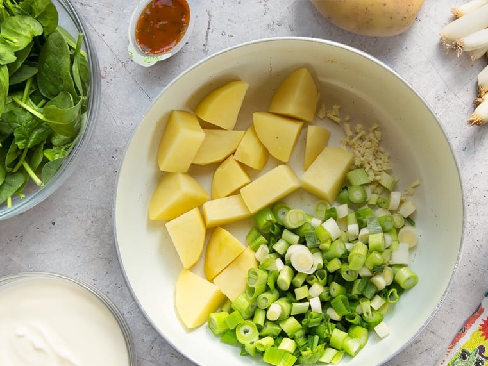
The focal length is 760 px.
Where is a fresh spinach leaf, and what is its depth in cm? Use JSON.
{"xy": [55, 67], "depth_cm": 48.7}
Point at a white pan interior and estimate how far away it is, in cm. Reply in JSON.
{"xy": [358, 104], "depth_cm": 54.6}
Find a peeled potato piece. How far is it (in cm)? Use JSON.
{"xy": [179, 141], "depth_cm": 50.9}
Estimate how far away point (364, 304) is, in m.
0.518
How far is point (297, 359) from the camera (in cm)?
51.8
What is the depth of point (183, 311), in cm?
52.7
